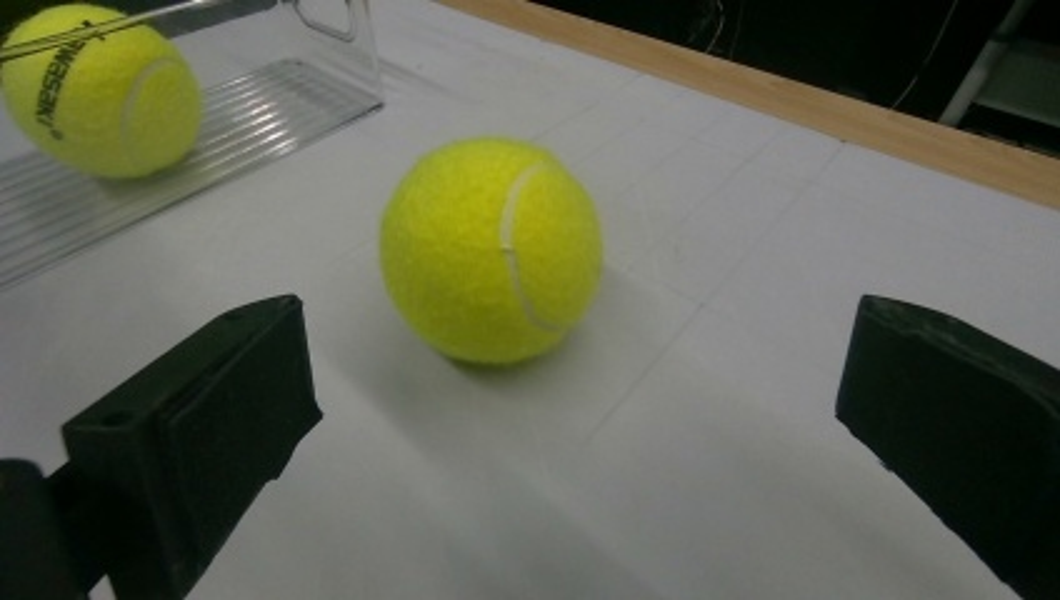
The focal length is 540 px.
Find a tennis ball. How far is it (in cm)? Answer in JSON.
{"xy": [491, 248], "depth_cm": 13.0}
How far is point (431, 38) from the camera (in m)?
0.35
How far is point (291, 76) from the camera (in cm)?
27.2
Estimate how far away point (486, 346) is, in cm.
14.4
